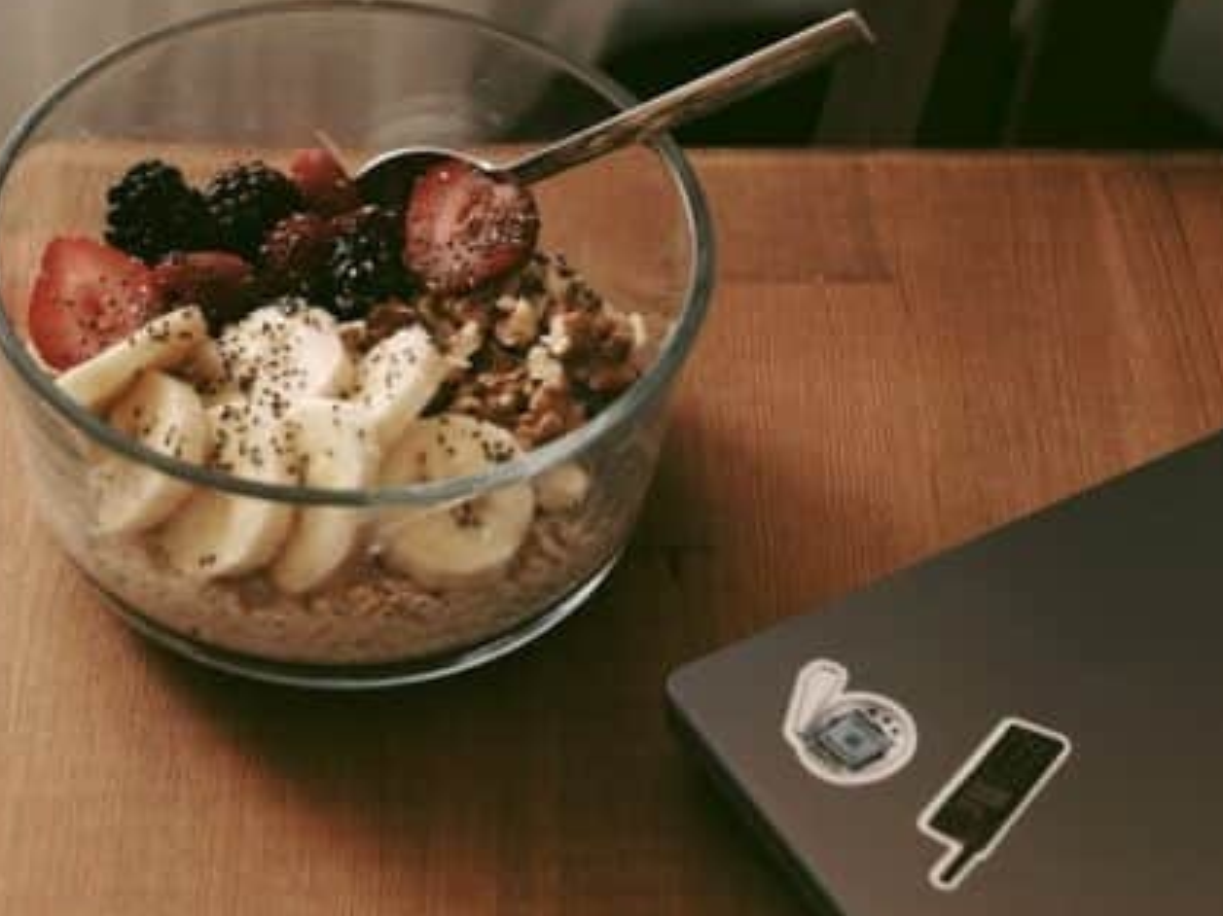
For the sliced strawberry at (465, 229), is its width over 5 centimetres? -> nope
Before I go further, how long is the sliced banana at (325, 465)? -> That's around 4.2 centimetres.
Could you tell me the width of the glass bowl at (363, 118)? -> The glass bowl at (363, 118): about 16.9 centimetres.
